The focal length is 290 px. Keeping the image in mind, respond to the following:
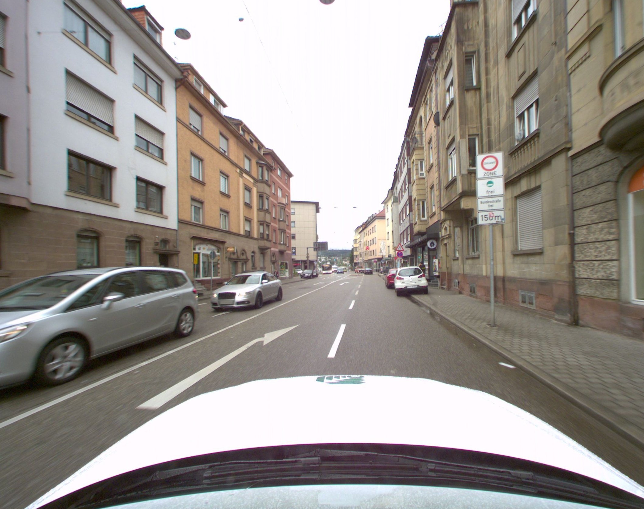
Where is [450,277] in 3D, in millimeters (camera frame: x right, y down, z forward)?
(7332, 1318, 16457)

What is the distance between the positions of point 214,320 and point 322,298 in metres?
6.85

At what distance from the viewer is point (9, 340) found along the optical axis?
12.4 ft

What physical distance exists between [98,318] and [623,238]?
30.8 ft

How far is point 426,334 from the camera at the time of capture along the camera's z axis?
660 cm

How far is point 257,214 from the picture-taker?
3363 cm

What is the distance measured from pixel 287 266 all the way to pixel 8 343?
41991mm

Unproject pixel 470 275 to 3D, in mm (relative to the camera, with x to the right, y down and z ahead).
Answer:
(6560, 942, 12702)

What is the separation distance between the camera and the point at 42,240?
461 inches

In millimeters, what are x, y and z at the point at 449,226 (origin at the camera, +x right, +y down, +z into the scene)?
(7294, -1597, 16595)

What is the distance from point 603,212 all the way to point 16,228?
17.2 metres

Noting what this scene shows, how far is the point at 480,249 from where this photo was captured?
11535 millimetres

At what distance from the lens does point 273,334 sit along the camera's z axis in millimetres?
6850

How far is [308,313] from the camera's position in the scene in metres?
9.93

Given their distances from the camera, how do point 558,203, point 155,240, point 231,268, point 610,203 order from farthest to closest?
point 231,268, point 155,240, point 558,203, point 610,203

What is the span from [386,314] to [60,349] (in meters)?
7.86

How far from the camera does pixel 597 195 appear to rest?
19.0ft

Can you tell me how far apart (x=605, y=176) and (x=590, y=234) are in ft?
3.86

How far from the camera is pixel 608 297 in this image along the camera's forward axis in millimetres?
5524

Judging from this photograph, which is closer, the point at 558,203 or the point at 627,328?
the point at 627,328

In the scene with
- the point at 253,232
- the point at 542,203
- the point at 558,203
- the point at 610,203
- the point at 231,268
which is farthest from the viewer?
the point at 253,232

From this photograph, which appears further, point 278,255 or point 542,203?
point 278,255

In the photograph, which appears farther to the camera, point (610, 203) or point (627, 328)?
point (610, 203)
